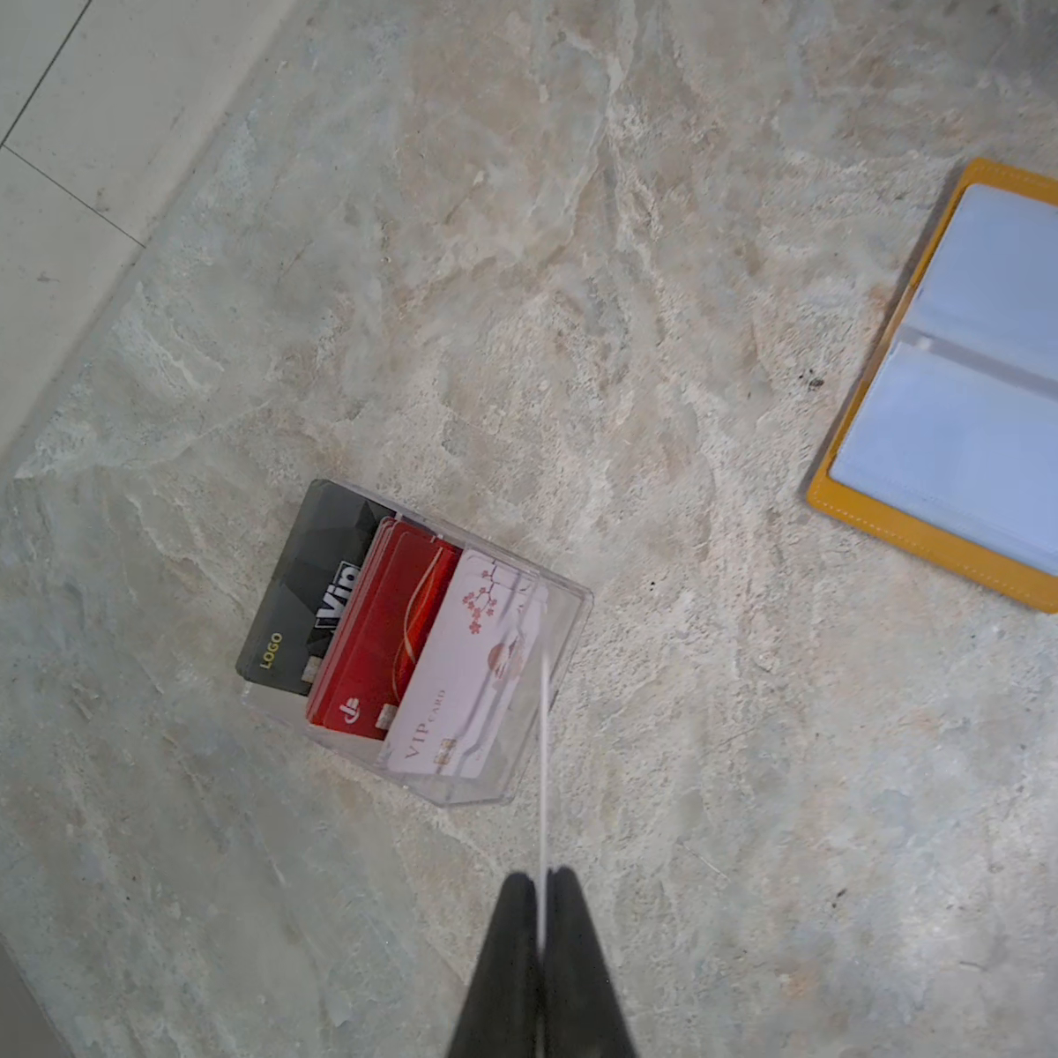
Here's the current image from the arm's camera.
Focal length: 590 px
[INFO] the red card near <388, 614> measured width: 3.6 cm.
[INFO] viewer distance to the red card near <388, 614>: 25.5 cm.
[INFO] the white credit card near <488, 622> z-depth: 26.5 cm.
